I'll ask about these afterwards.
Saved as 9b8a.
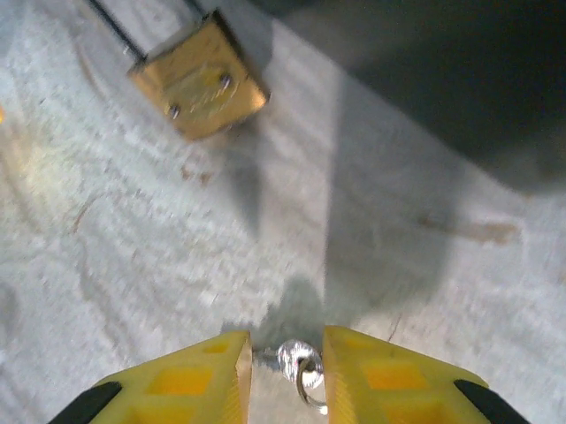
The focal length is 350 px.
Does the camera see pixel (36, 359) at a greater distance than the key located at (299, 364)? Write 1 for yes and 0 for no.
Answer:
1
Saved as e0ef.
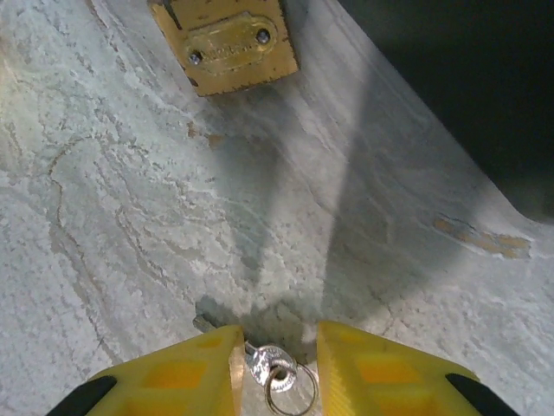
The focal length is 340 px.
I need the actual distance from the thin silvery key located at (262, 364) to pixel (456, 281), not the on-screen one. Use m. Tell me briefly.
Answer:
0.060 metres or so.
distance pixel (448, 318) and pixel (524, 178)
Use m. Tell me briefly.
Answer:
Roughly 0.041 metres in a straight line.
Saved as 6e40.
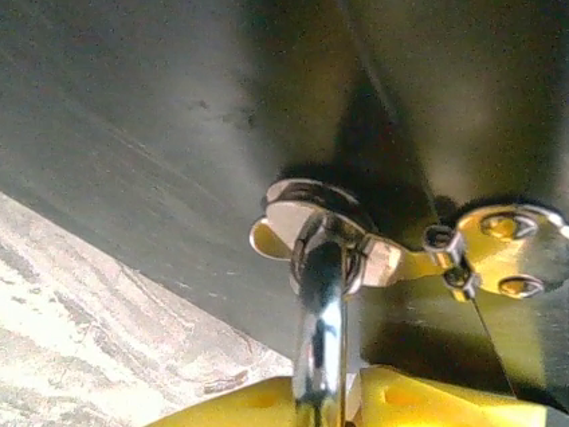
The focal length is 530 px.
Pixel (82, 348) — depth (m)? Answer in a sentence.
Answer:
That's 0.137 metres.
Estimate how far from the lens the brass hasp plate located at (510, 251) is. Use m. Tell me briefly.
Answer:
0.073 metres or so.
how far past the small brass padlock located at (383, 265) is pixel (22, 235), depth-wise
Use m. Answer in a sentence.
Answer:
The gap is 0.035 metres.
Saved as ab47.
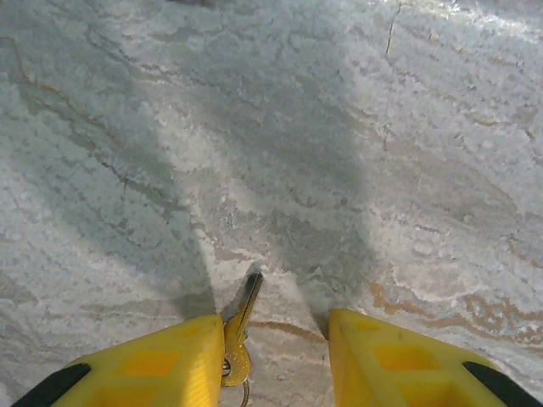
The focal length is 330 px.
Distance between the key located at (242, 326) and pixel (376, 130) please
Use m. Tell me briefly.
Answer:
Roughly 0.068 metres.
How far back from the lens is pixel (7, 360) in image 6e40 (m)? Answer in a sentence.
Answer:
I'd say 0.121 metres.
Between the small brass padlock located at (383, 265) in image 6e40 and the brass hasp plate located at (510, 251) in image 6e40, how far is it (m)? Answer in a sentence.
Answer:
It comes to 0.020 metres.
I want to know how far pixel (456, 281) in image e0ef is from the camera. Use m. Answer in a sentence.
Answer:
Its depth is about 0.089 metres.
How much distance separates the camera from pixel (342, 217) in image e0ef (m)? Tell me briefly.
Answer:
About 0.094 metres.
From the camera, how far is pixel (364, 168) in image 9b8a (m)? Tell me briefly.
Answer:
Roughly 0.095 metres from the viewpoint.
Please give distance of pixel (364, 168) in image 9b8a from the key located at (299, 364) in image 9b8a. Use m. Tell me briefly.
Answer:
Looks like 0.060 metres.
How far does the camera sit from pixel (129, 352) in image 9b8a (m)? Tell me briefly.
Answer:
Maybe 0.122 metres.
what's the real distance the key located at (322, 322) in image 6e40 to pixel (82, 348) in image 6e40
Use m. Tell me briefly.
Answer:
approx 0.090 metres
